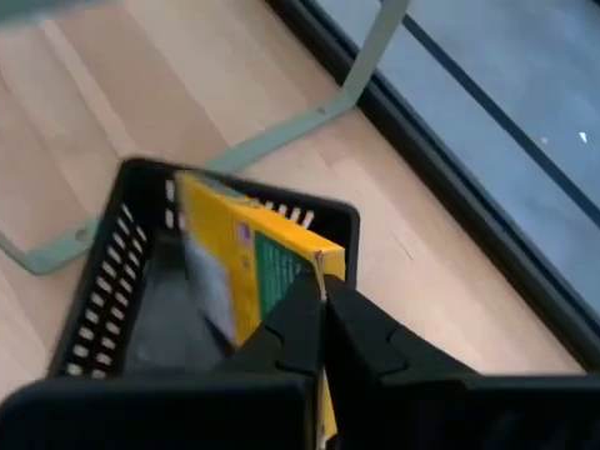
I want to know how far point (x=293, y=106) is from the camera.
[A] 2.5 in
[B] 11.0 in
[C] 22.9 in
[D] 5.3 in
B
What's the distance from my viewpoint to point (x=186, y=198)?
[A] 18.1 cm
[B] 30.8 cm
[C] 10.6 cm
A
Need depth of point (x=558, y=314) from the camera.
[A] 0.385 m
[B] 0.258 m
B
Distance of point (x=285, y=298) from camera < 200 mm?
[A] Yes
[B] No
A
